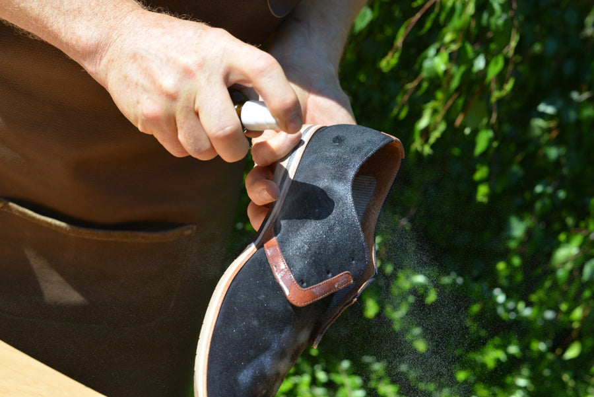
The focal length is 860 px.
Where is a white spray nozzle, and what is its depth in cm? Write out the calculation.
Pixel: (257, 116)
Endpoints: (241, 106), (276, 129)
Size in pixels = sqrt((276 - 241)^2 + (129 - 106)^2) = 42 px
Physical size ≈ 2.9 cm
Depth = focal length * physical size / size in pixels = 860 * 2.9 / 42 = 59.4 cm
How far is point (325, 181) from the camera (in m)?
0.689
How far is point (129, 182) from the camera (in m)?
0.787
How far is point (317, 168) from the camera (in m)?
0.700
